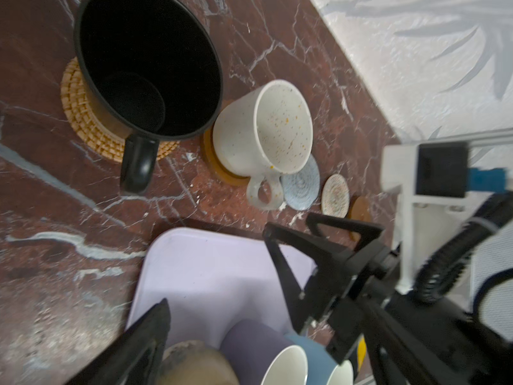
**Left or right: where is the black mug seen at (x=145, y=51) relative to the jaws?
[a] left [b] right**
[a]

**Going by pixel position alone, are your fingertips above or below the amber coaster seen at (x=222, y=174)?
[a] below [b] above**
[a]

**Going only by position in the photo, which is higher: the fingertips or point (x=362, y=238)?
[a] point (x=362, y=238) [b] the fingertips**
[a]

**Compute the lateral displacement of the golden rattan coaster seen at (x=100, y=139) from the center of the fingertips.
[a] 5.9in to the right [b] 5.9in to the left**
[b]

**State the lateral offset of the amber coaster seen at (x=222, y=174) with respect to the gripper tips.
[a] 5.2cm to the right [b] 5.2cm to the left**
[b]

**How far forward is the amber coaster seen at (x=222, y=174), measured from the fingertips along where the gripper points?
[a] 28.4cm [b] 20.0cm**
[b]

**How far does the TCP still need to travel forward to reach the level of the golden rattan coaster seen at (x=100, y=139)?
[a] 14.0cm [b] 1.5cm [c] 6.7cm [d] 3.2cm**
[a]

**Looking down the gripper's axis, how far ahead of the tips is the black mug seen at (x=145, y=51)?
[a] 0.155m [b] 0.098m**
[a]

